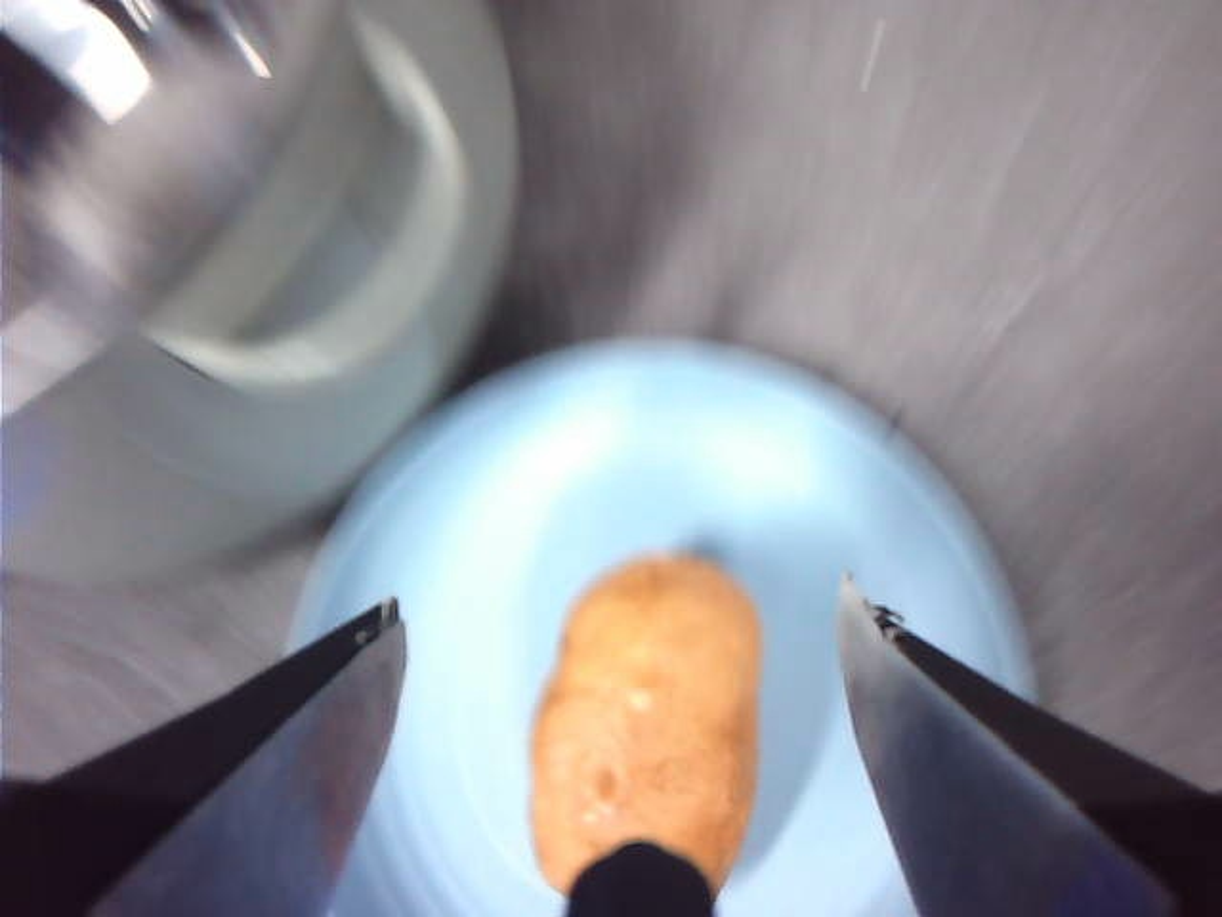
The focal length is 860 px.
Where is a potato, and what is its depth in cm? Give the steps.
Location: (646, 726)
Edges: (642, 840), (651, 559)
Span in the image = √((651 − 642)² + (840 − 559)²) = 281 px
Real span ≈ 6.4 cm
Distance from the camera = focal length × real span ÷ span in the image = 860 × 6.4 ÷ 281 = 19.6 cm
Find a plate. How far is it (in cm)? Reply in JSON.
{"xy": [592, 457], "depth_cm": 26.8}
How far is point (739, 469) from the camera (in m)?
0.262
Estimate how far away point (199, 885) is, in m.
0.078
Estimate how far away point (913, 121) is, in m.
0.283
